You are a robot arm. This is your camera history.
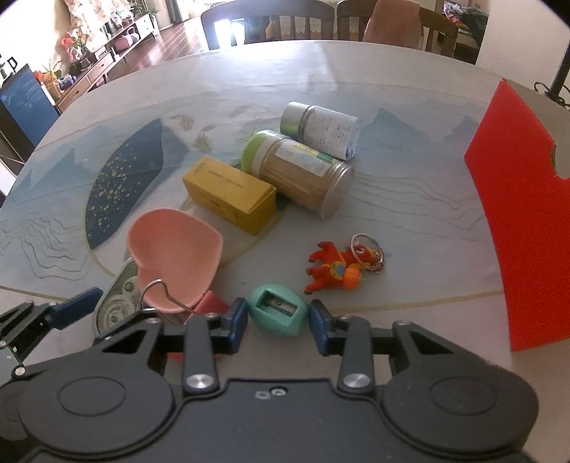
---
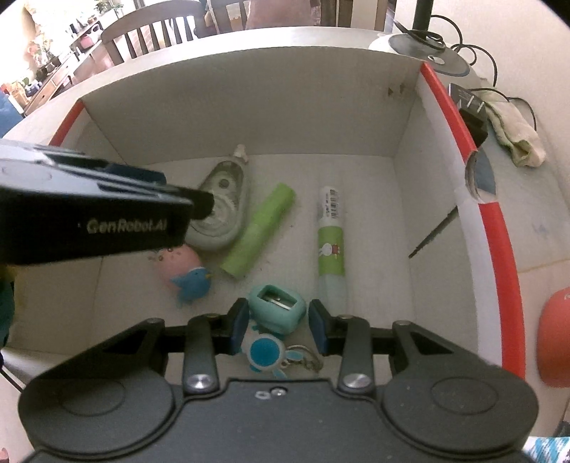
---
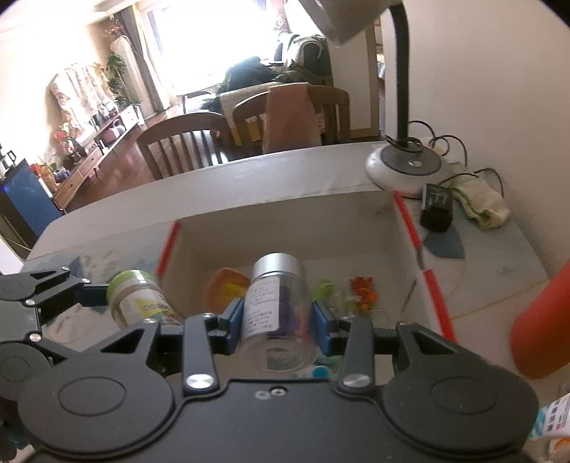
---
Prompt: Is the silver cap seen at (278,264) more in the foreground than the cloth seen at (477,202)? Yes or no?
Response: yes

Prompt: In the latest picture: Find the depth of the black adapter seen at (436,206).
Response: Roughly 33.7 centimeters from the viewpoint.

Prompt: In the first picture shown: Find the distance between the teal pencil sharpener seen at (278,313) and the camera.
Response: Approximately 13.9 centimeters.

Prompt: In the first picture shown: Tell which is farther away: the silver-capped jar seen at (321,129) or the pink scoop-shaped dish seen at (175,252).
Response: the silver-capped jar

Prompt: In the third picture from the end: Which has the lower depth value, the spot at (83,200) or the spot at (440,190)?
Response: The spot at (440,190) is the nearer one.

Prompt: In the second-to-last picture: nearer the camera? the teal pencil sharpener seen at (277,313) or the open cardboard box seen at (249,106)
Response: Pretty sure it's the teal pencil sharpener.

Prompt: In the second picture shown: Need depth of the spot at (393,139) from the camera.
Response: About 19.9 centimeters.

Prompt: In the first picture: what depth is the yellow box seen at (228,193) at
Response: Around 18.5 centimeters.

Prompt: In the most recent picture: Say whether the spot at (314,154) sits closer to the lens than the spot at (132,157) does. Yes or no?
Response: yes

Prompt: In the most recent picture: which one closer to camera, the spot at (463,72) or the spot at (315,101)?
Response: the spot at (463,72)

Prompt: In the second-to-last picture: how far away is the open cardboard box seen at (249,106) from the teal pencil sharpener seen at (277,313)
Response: ~15.2 centimeters

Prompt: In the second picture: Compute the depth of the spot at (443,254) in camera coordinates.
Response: Maybe 13.0 centimeters.

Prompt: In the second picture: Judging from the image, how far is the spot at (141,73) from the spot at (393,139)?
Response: 20.9 centimeters

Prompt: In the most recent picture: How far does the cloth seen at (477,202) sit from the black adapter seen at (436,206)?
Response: 11.8 centimeters or so.

